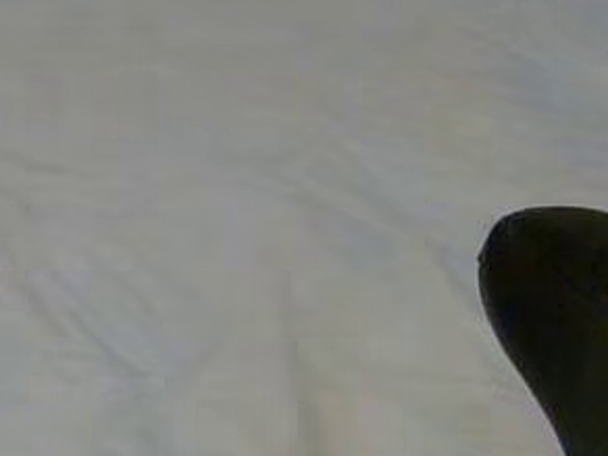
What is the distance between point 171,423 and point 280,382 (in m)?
0.05

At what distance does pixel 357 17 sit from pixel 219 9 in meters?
0.11

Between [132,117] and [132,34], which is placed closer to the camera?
[132,117]

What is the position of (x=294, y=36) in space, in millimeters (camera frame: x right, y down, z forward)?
(-8, -148, 661)

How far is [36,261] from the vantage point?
40.3cm

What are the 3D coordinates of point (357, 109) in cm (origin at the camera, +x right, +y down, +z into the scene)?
(3.4, -7.8, 57.4)

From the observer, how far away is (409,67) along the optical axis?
2.094ft

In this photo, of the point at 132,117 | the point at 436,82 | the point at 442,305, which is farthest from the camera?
the point at 436,82

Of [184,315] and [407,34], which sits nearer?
[184,315]

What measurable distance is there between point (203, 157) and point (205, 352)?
0.523 ft

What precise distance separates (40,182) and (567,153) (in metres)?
0.33

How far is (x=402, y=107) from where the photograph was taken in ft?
1.92

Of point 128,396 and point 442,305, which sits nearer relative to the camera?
point 128,396

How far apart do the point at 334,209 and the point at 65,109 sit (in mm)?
187

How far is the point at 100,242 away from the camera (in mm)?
423

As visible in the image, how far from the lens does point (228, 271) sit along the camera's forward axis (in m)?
0.42

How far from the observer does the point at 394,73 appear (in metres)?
0.63

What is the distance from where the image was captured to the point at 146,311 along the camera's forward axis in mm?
388

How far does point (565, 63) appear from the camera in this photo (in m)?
0.68

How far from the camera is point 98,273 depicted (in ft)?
1.32

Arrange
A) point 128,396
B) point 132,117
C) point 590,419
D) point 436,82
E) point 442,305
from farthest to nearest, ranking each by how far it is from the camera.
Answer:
point 436,82, point 132,117, point 442,305, point 128,396, point 590,419

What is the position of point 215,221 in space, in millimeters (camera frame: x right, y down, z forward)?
(-48, -3, 450)

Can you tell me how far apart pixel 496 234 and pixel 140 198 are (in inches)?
14.51
